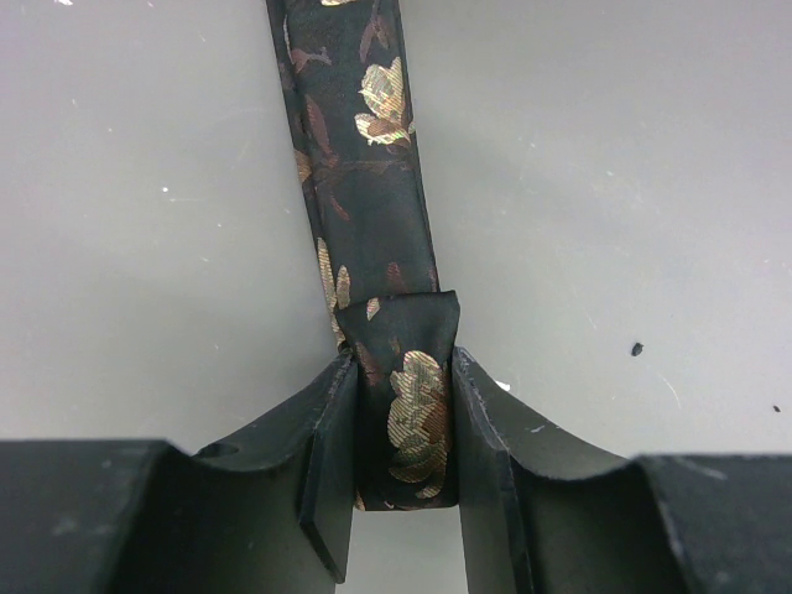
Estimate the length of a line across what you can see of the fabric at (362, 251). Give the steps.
True size ≈ 3.5 cm
Edge pixels: (318, 260), (430, 239)
Size in the image = √((430 − 318)² + (260 − 239)²) = 114 px
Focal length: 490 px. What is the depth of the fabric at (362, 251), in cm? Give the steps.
Distance = focal length × true size / size in the image = 490 × 3.5 / 114 = 15.0 cm
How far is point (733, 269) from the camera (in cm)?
15.1
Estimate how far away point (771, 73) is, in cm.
15.0
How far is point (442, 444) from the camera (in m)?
0.129
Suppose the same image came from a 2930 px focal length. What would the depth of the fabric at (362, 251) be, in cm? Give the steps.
Distance = focal length × true size / size in the image = 2930 × 3.5 / 114 = 90.0 cm
